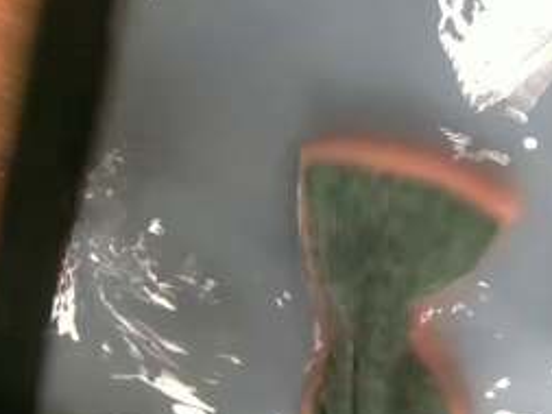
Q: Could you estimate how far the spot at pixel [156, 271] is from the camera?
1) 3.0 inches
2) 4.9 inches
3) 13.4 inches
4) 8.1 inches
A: 4)
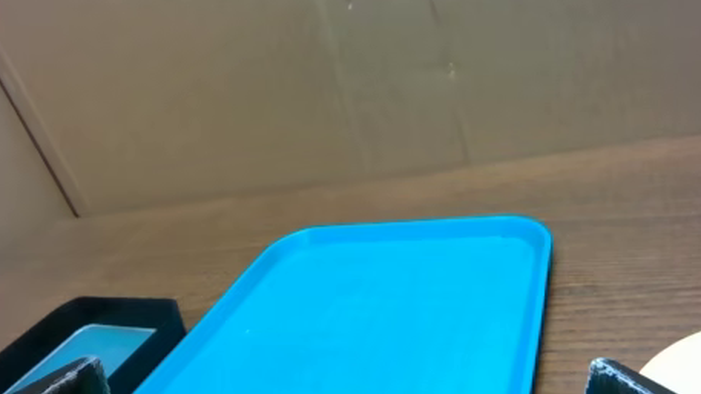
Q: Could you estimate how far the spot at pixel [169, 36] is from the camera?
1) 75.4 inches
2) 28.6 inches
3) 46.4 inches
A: 2)
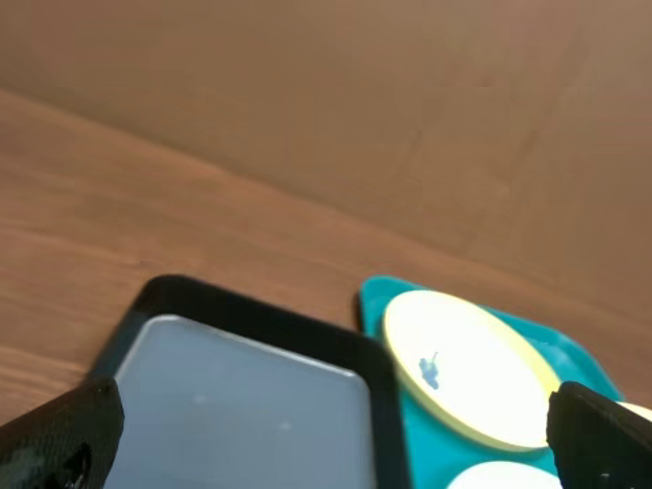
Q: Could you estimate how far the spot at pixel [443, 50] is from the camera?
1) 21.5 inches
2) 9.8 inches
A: 1)
